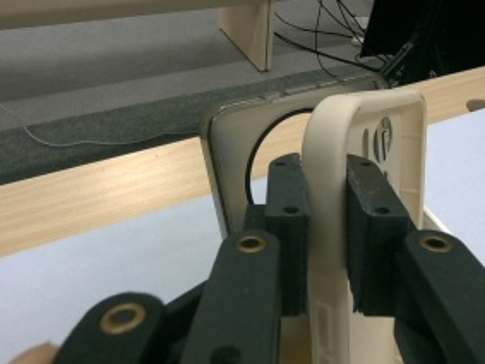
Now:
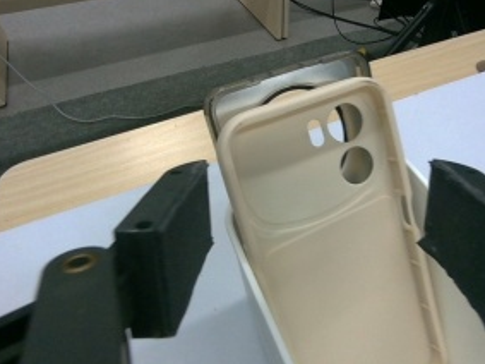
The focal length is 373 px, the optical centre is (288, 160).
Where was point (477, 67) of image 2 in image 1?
[467, 106]
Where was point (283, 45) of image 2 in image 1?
[266, 77]
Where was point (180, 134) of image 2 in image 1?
[161, 165]
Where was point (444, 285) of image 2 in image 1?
hidden
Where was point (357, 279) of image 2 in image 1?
[369, 346]
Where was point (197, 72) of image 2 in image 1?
[178, 100]
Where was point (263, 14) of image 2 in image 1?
[247, 46]
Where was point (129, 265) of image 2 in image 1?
on the gripper
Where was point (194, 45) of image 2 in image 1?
[176, 73]
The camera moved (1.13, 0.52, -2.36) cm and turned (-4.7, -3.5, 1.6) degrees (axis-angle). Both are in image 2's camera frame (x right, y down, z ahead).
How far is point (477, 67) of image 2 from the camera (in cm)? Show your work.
In image 1: (467, 106)
Lens distortion: small
Without the rotation = (467, 106) rotated by (4.7, 3.5, -1.6) degrees = (497, 66)
Shift in x = 497 − 477 = 20 px
Pixels from centre = 497 − 288 = 209 px
Depth = (focal length × move right − pixels from centre × move ahead) / shift = (373 × 1.13 − 209 × (-2.36)) / 20 = (421.49 − (-493.24)) / 20 = 914.73 / 20 = 45.7 cm
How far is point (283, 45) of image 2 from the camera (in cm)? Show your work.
In image 1: (266, 77)
Lens distortion: small
Without the rotation = (266, 77) rotated by (4.7, 3.5, -1.6) degrees = (286, 45)
Shift in x = 286 − 283 = 3 px, too small to triangulate
Depth by eye ≈ 174.1 cm
